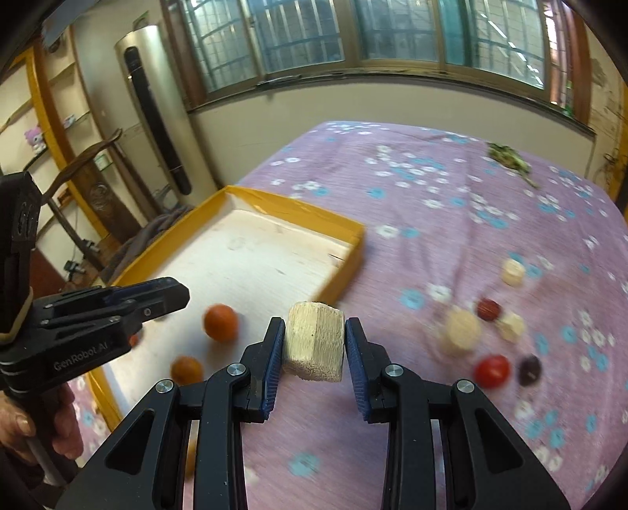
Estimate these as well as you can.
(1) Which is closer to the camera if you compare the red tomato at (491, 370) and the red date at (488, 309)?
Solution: the red tomato
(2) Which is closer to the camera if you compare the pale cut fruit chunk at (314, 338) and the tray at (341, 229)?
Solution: the pale cut fruit chunk
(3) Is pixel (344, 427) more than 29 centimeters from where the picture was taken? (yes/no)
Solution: no
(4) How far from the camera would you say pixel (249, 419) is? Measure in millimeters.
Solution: approx. 63 millimeters
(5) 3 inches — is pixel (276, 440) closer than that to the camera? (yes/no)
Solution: no
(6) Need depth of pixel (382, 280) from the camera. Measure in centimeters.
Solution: approx. 23.4 centimeters
